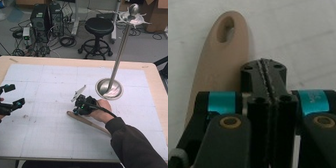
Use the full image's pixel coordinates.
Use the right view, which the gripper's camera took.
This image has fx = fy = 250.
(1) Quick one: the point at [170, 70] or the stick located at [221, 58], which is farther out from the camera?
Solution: That would be the point at [170, 70].
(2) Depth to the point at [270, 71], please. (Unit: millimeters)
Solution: I'd say 88 millimeters.
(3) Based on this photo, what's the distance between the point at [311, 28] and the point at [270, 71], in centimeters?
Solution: Around 4.9 centimeters.
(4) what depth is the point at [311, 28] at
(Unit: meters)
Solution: Somewhere near 0.124 meters.
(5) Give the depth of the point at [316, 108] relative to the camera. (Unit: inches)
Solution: It's 3.0 inches away.
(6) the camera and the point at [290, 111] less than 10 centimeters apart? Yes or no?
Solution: Yes
